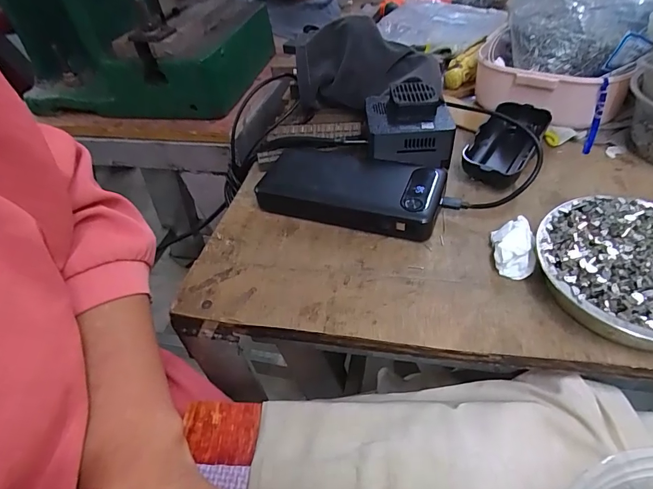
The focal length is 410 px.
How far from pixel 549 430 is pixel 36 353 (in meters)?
0.273

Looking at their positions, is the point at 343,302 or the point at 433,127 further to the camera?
the point at 433,127

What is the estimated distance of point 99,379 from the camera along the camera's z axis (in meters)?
0.223

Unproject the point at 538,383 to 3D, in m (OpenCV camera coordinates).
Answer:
(0.141, 0.092, 0.268)

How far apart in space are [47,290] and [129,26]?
1.554ft

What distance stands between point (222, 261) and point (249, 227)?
4.1 centimetres

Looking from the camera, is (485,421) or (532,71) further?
(532,71)

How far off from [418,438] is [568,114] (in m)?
0.326

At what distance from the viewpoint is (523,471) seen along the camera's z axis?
22.8 cm

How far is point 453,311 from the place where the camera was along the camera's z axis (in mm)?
274

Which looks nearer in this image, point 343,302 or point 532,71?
point 343,302

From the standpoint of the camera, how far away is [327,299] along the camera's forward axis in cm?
29.4

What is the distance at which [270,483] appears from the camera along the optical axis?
0.772 ft

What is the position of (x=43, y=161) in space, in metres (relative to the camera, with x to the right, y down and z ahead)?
(-0.148, -0.044, 0.222)

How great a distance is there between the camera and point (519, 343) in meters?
0.252

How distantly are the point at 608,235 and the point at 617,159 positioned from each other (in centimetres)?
15.2

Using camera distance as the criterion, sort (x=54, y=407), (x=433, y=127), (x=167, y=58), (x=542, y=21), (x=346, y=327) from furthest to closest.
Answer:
(x=167, y=58), (x=542, y=21), (x=433, y=127), (x=346, y=327), (x=54, y=407)

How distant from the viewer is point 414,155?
368 millimetres

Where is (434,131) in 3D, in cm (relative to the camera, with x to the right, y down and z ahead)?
(9.3, -9.7, 34.9)

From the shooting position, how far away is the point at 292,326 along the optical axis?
0.921 feet

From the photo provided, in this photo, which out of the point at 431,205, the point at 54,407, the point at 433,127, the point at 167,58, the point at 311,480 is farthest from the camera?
the point at 167,58

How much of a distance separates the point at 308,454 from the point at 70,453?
12.3 centimetres

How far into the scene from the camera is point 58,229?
247mm
